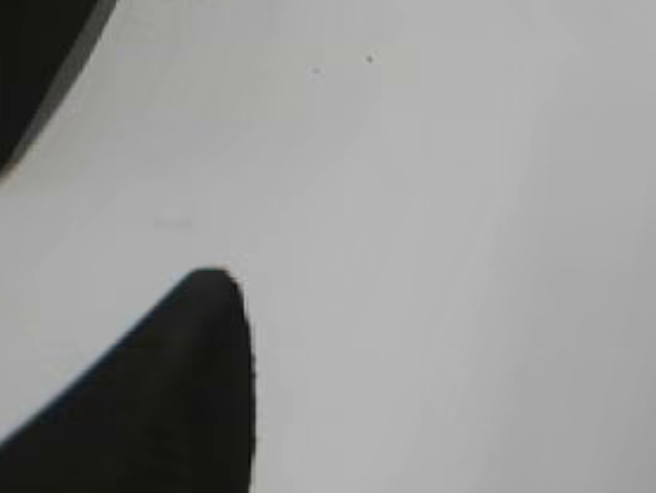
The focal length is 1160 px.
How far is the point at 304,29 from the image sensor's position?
1.409 ft

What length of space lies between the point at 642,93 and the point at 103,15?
0.20 metres

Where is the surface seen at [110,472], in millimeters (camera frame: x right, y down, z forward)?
(-15, 15, 86)

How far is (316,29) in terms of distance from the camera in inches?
16.88

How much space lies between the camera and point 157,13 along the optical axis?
0.44 metres

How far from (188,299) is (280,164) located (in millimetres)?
293

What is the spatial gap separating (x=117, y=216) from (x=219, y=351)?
302 mm

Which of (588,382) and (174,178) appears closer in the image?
(588,382)

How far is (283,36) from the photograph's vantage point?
0.43 meters

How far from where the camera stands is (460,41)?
41.8cm

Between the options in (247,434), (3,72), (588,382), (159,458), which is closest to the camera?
(159,458)

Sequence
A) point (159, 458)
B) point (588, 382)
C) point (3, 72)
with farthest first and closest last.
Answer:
1. point (3, 72)
2. point (588, 382)
3. point (159, 458)

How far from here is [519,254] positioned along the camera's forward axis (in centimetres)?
37.4

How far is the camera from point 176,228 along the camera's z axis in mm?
397

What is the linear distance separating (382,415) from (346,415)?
0.035 feet

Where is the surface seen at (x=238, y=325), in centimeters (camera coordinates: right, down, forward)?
(-0.8, 0.7, 11.2)

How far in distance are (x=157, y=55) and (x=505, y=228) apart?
5.75 inches

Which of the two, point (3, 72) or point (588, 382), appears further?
point (3, 72)

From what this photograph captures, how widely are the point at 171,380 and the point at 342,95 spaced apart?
323 millimetres

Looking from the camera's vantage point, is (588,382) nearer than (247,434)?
No

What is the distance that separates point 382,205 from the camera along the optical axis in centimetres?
39.0

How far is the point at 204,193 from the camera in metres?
0.40

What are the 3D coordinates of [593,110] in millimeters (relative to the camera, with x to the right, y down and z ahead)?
(92, -47, 396)
